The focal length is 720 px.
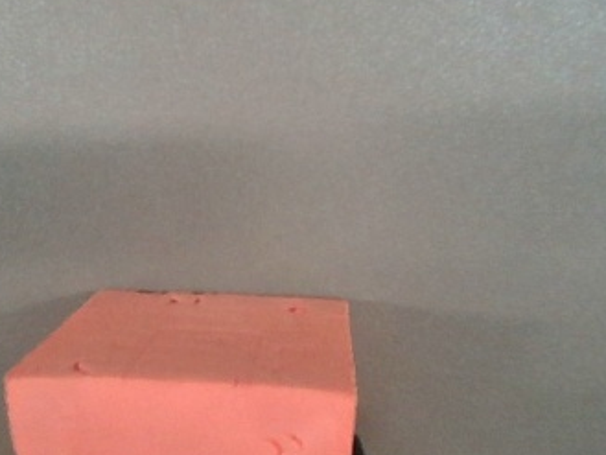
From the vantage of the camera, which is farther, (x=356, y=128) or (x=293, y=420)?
(x=356, y=128)

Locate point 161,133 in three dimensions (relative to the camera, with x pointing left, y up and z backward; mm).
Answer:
(34, 23, -169)

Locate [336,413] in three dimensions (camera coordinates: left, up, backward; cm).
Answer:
(-0.5, -3.1, -12.1)

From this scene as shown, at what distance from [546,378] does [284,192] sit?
0.080 m

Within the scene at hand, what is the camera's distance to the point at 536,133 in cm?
17.0

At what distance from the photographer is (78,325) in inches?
5.80

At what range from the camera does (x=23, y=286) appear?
0.580 feet

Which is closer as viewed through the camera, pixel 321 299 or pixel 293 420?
pixel 293 420

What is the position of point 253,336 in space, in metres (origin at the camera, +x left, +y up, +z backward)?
(0.010, -0.022, -0.145)

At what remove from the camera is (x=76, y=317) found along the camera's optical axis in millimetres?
153

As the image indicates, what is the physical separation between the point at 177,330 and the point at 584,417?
10.7cm

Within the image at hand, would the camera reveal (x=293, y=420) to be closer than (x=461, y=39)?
Yes

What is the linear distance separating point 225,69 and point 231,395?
0.080 metres

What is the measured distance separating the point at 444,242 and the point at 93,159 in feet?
0.287

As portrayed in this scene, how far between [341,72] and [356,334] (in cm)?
6.4

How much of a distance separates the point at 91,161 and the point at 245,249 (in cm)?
4.3

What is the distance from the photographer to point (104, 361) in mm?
127

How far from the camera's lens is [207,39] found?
16.5cm

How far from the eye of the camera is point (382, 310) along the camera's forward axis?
0.179 metres

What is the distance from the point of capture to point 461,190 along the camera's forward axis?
173mm

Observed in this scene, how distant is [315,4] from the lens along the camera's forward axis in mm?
164
